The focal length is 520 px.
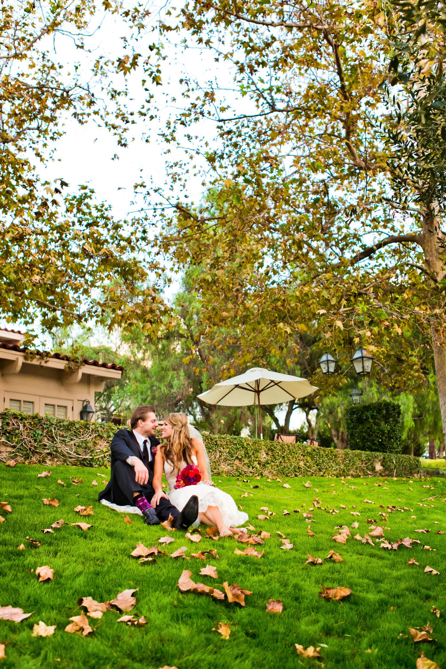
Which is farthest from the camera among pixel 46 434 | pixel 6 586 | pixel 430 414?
pixel 430 414

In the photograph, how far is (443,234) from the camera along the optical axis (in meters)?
11.8

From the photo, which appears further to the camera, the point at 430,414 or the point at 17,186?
the point at 430,414

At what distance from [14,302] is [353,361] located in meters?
9.52

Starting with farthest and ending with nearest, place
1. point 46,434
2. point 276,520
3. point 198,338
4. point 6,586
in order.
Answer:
point 198,338 → point 46,434 → point 276,520 → point 6,586

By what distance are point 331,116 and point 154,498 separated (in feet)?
31.7

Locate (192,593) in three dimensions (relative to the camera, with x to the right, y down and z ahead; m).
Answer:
(-0.23, 1.97, 3.96)

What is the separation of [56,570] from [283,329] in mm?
6463

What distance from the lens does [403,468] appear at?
62.4 feet

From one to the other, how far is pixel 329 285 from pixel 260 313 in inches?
63.0

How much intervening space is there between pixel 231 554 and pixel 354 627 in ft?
5.77

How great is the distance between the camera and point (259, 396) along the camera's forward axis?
16.0 m

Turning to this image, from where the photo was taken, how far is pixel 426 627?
143 inches

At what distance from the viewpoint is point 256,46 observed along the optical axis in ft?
41.3

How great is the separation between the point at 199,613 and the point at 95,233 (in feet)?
30.6

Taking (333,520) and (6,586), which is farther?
(333,520)

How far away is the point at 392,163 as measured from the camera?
6.91 m

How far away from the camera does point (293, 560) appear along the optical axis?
5273mm

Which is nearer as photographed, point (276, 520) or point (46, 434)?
point (276, 520)

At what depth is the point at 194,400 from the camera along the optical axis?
30000 millimetres

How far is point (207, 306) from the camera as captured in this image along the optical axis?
482 inches

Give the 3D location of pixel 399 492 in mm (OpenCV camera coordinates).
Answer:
(4234, 3805, 12492)

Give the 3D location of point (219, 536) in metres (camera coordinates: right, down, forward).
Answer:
(-0.04, 2.30, 5.94)
